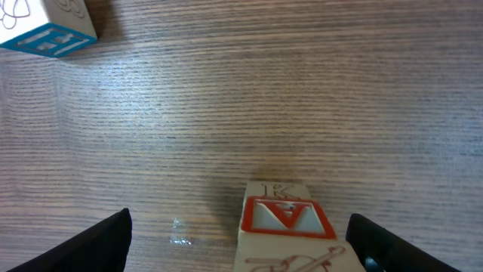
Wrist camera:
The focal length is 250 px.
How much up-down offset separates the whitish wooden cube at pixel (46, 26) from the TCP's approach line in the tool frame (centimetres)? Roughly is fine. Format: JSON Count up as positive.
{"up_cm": 7}
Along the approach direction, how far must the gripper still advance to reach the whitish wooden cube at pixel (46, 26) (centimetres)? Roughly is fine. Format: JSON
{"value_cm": 4}
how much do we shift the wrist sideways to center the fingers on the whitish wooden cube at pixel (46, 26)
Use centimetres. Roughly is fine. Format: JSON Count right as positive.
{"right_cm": -8}
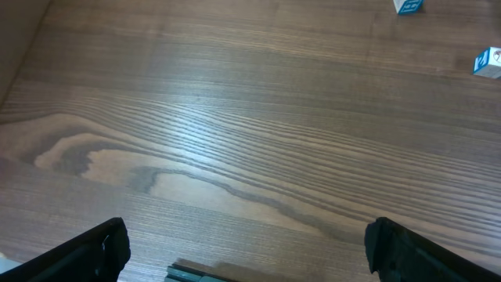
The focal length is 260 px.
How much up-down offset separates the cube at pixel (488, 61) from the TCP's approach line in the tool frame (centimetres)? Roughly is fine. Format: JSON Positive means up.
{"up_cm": 2}
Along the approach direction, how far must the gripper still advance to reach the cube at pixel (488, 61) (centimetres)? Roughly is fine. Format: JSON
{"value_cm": 29}
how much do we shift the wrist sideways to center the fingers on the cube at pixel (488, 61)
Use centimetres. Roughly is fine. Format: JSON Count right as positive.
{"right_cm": 33}
